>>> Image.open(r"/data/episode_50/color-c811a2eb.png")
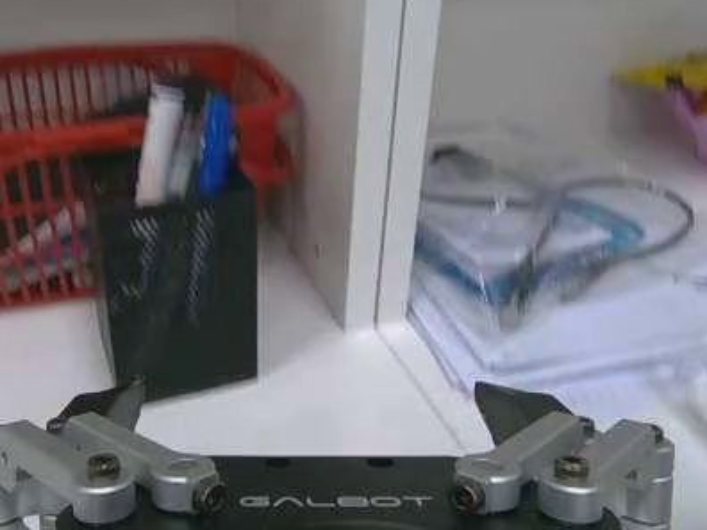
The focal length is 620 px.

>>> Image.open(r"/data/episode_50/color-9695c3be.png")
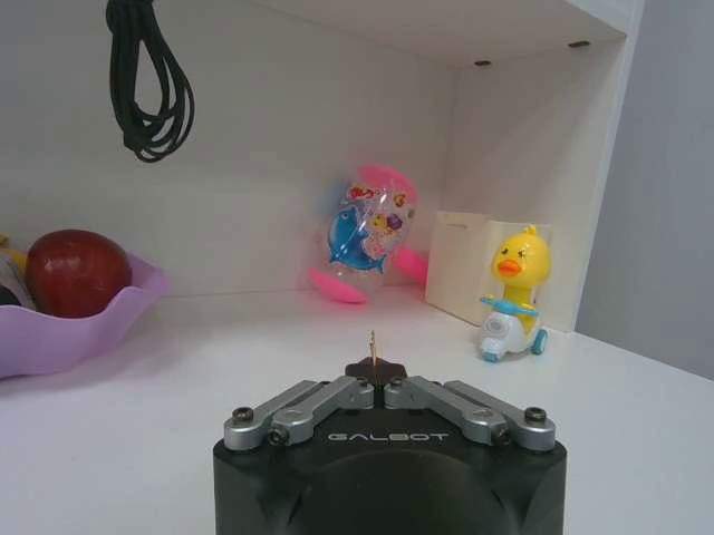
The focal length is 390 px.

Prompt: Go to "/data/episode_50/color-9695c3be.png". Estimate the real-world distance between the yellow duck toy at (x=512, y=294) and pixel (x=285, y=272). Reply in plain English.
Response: Approximately 30.4cm.

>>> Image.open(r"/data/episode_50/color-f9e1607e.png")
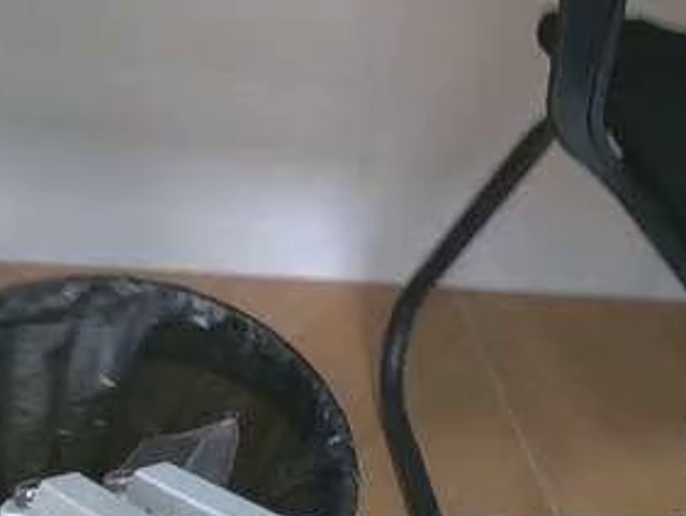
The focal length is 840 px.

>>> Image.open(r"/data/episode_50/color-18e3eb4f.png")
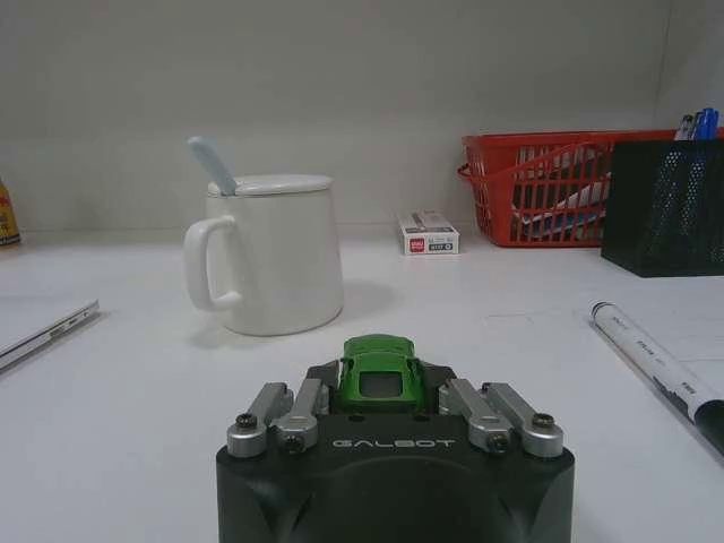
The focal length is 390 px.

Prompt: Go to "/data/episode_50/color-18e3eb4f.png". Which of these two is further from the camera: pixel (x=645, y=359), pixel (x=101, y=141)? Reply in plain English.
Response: Pixel (x=101, y=141), I'd say.

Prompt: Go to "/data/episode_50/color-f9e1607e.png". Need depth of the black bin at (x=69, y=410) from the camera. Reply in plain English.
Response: Looks like 52.4cm.

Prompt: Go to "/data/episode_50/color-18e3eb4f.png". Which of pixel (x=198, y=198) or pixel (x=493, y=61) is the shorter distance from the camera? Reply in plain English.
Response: Pixel (x=493, y=61) is nearer.

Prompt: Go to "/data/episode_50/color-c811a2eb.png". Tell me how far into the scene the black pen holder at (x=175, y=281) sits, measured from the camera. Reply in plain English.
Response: 27.4cm or so.

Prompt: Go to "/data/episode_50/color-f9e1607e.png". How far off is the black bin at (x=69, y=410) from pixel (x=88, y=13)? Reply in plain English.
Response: Roughly 36.4cm.

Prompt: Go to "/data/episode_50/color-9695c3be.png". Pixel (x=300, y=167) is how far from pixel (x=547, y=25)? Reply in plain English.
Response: About 34.5cm.

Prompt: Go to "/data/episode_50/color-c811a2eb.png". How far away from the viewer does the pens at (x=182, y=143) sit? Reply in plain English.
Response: Depth: 29.7cm.

